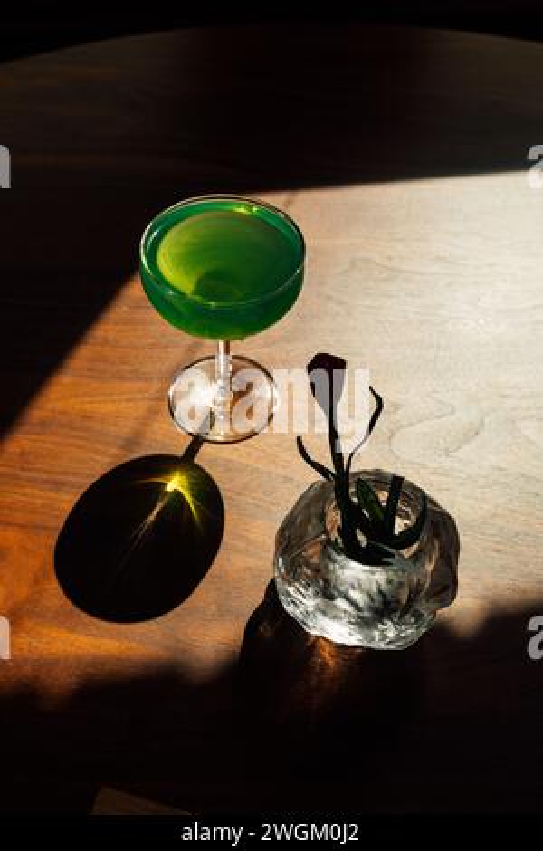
The camera is separated from the faceted glass vase at 362,585 by eighty-five centimetres.
The 3D distance between the faceted glass vase at 362,585 and the coupe glass at 223,303 comes to eighteen centimetres.
The glass foot base at 223,401 sits ninety-nine centimetres from the camera.
Between the coupe glass at 223,303 and point 484,96, the one closer to the camera is the coupe glass at 223,303.
The glass rim at 209,301 has a depth from the camera of ninety-two centimetres.
For point 395,176 versus point 473,594, closer to the camera is point 473,594.
The real-world distance between the glass rim at 209,301 and the glass foot base at 223,401 is approximately nine centimetres.
